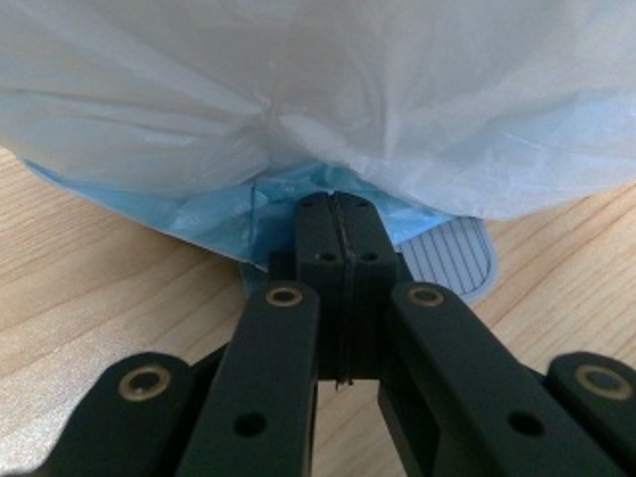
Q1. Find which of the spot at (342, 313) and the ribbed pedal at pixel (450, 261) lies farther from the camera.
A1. The ribbed pedal at pixel (450, 261)

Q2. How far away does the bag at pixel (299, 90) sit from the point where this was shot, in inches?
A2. 3.1 inches

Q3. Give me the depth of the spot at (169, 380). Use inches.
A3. 2.3 inches

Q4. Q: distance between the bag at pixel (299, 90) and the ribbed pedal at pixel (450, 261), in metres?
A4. 0.069 metres

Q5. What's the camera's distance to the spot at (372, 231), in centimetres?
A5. 9.2 centimetres

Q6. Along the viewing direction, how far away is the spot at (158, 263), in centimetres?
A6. 12.5 centimetres

